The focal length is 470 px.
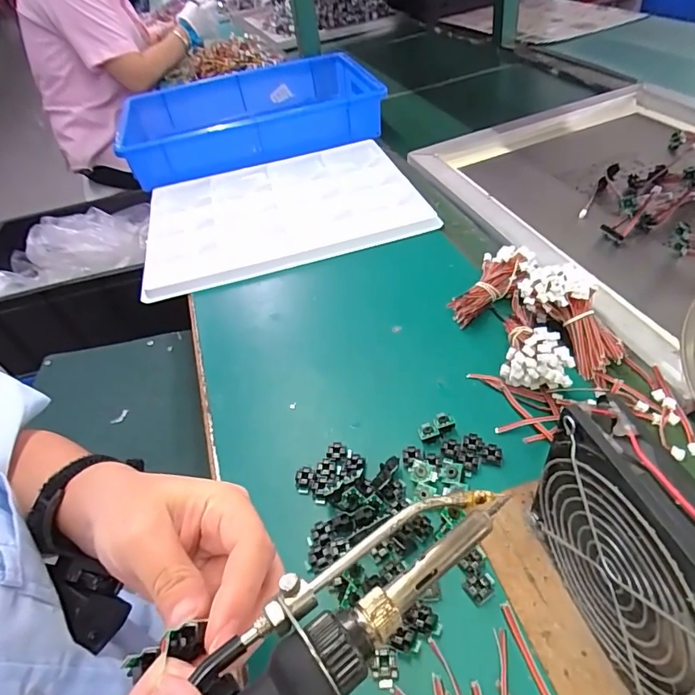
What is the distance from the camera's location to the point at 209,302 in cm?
54.6

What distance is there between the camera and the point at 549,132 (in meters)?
0.730

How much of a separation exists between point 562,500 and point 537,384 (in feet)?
0.453

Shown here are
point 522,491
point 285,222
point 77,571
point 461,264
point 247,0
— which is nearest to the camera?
point 77,571

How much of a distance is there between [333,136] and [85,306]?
658 millimetres

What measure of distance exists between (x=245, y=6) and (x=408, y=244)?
1.724 meters

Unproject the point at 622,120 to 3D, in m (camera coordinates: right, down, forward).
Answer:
(0.429, -0.354, 0.729)

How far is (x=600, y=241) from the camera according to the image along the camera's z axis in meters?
0.529

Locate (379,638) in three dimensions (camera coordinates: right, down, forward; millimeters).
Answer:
(18, 165, 264)

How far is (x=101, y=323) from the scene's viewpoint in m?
1.000

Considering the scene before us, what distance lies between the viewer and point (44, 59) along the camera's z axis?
3.832 feet

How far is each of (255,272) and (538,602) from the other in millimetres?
425

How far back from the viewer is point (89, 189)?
1392 millimetres

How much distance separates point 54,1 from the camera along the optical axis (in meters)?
1.070

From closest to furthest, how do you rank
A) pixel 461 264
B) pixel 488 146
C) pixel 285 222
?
pixel 461 264, pixel 285 222, pixel 488 146

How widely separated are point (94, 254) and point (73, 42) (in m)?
0.528

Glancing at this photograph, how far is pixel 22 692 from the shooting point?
0.200 m

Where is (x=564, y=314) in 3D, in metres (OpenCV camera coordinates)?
(0.184, -0.028, 0.397)

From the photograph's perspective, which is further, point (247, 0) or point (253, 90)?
point (247, 0)

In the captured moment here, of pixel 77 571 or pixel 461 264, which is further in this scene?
pixel 461 264

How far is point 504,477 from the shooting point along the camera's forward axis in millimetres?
334

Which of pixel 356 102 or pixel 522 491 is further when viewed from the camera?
pixel 356 102

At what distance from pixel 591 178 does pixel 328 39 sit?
3.745 feet
